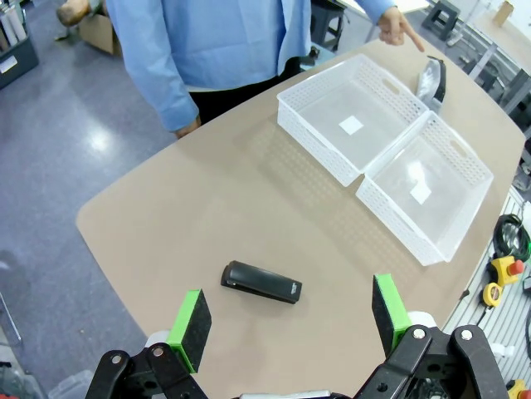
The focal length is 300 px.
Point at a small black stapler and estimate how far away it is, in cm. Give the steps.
Position in the image: (241, 276)
Edges: (223, 271), (300, 292)
Apparent size = sqrt((300 - 223)**2 + (292 - 271)**2) = 80 px
Real size ~ 11.6 cm
Distance = focal length * real size / apparent size = 300 * 11.6 / 80 = 43.5 cm
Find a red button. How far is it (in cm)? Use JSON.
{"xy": [515, 269], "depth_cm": 59.0}
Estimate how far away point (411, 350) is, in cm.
8.0
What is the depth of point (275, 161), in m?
0.56
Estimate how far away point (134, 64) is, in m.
0.47
